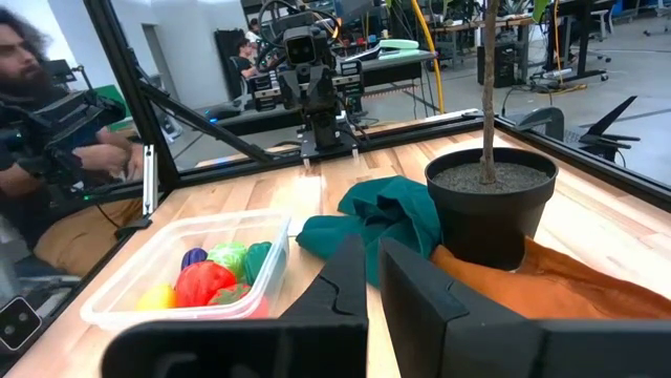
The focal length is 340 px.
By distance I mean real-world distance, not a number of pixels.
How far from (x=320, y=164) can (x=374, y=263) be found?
2.110ft

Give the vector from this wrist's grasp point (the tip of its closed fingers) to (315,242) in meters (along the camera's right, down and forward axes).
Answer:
(-0.033, 0.044, 0.311)

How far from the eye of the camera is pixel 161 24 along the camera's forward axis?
14.126 feet

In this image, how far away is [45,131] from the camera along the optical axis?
2.335 feet

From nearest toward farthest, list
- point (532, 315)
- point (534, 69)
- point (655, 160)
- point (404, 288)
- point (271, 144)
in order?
point (404, 288) → point (532, 315) → point (271, 144) → point (655, 160) → point (534, 69)

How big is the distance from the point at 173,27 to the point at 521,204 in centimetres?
507.6

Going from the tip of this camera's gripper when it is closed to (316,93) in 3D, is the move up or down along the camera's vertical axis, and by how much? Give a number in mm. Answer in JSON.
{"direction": "up", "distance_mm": 169}

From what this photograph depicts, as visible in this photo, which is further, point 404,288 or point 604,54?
point 604,54

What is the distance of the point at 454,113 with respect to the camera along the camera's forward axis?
84.4cm

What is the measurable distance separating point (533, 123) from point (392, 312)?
68.8 cm

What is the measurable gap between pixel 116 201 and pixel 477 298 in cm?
88.2

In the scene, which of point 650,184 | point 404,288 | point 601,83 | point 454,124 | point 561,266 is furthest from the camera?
point 601,83

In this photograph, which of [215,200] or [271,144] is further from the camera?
[271,144]

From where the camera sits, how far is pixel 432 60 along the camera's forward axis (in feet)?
3.331

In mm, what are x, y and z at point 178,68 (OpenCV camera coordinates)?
(-2073, -1632, 4538)

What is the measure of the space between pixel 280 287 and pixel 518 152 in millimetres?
296

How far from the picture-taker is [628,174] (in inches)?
17.09

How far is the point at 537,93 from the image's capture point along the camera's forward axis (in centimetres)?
383.0

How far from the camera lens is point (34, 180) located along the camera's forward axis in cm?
75.1

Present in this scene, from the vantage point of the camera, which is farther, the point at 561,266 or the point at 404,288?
the point at 561,266

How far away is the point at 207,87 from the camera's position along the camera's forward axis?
4696 millimetres

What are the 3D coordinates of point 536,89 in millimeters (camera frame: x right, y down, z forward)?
(2368, -1181, 3957)

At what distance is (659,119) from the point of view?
8.757 ft

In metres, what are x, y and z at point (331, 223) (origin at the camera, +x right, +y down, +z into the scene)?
(-0.003, 0.044, 0.470)

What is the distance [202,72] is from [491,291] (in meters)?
5.039

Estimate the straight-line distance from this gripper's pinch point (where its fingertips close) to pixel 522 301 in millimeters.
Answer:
220

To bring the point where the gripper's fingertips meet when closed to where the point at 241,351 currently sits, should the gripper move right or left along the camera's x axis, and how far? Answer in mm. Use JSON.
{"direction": "left", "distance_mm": 20}
